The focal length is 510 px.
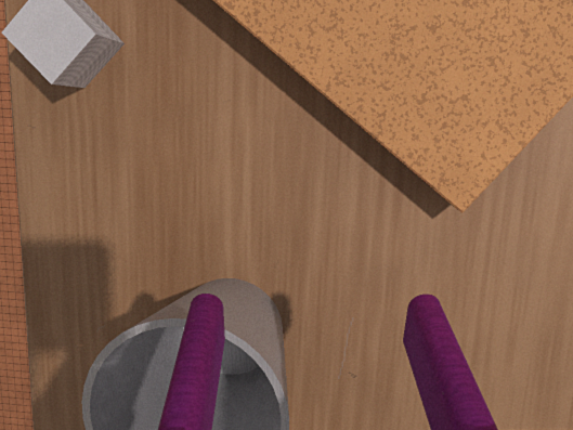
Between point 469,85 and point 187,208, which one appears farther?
point 187,208

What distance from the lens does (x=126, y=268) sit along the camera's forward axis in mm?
268

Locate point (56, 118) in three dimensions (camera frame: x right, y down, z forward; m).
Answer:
(-0.115, -0.048, 0.257)

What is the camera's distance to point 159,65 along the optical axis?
0.25m

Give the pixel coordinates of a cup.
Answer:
(243,388)

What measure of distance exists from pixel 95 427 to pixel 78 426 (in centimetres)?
11.2

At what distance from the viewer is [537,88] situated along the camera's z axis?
20.9cm

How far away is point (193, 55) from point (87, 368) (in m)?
0.18

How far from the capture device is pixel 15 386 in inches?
53.37

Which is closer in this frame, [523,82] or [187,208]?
[523,82]

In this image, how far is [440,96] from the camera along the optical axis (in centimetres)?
21.4

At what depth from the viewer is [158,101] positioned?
250 millimetres

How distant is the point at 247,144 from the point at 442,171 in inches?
3.64

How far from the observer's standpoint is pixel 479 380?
0.853ft

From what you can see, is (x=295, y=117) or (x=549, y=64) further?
(x=295, y=117)

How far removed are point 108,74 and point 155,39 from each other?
0.095 ft

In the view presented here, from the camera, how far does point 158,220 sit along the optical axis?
262 mm

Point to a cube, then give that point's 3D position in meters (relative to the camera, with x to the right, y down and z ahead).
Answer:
[62, 37], at (-0.095, -0.076, 0.219)

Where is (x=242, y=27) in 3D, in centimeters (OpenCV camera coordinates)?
(-2.1, -8.7, 23.9)
